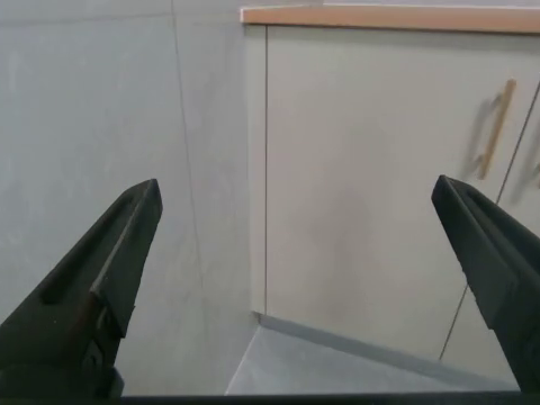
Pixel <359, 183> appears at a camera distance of 23.2 inches.
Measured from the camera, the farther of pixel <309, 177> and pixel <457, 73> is pixel <309, 177>.
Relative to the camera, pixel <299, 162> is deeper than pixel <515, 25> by 7.2 inches.
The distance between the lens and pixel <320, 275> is 27.7 inches.
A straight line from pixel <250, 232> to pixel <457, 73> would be 17.6 inches long.
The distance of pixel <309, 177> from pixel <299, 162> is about 1.2 inches.
